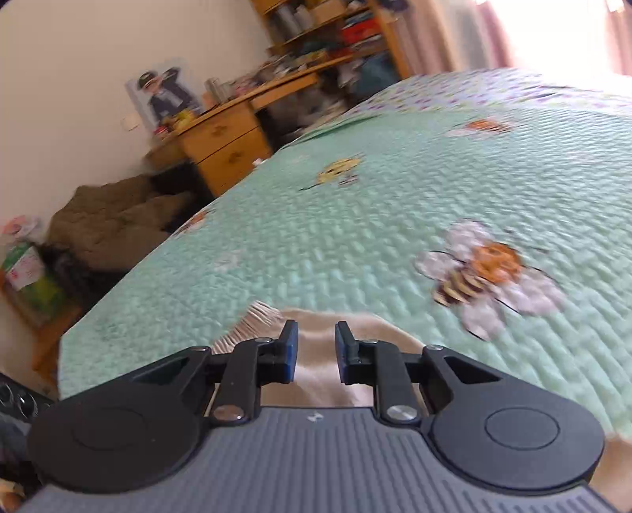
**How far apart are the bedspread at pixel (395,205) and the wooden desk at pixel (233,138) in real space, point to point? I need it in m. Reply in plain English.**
The estimated distance from the wooden desk at pixel (233,138) to the bedspread at pixel (395,205) is 1.242 metres.

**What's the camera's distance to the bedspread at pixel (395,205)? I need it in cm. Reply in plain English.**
The bedspread at pixel (395,205) sits 35.8 centimetres from the camera.

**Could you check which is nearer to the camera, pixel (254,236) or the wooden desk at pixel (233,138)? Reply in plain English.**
Comparing pixel (254,236) and the wooden desk at pixel (233,138), the smaller distance from the camera belongs to pixel (254,236).

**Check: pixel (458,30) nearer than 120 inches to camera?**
Yep.

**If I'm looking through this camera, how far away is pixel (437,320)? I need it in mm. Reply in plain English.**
Pixel (437,320) sits 207 millimetres from the camera.

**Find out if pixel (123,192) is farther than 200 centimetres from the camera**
Nope.

